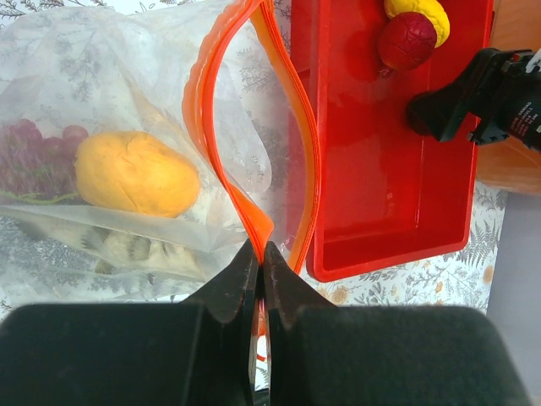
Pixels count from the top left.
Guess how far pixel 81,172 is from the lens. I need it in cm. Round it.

22 centimeters

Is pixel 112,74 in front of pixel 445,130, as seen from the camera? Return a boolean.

true

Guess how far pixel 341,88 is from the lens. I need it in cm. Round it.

42 centimeters

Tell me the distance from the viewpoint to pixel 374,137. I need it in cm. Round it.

46 centimeters

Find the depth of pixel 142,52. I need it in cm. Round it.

30 centimeters

